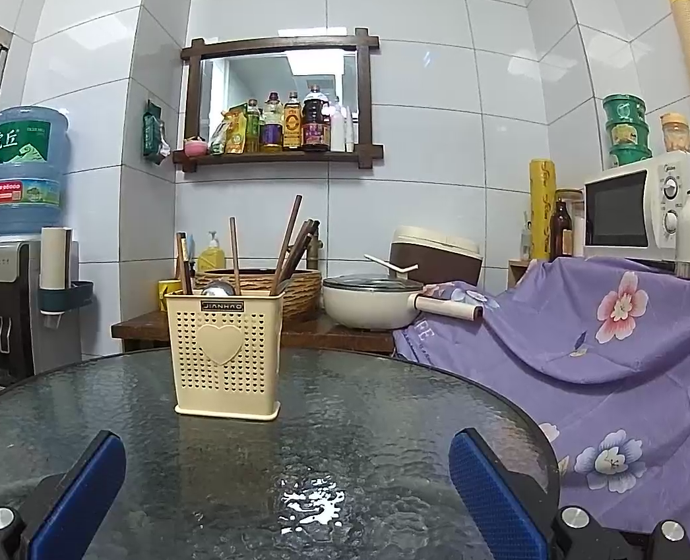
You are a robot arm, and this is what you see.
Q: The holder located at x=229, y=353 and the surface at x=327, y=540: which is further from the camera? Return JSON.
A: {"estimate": "holder located at x=229, y=353"}
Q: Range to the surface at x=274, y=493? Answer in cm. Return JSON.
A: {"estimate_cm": 32.0}
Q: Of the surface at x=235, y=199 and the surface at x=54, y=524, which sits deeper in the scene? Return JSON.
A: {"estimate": "surface at x=235, y=199"}
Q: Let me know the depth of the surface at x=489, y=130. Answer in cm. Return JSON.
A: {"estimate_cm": 143.5}
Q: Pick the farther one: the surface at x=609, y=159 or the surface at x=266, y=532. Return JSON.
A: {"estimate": "surface at x=609, y=159"}
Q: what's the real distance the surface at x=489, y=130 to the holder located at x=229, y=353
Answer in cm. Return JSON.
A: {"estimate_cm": 137.4}
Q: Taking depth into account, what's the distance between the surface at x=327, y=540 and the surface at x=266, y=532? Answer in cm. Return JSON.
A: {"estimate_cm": 4.8}
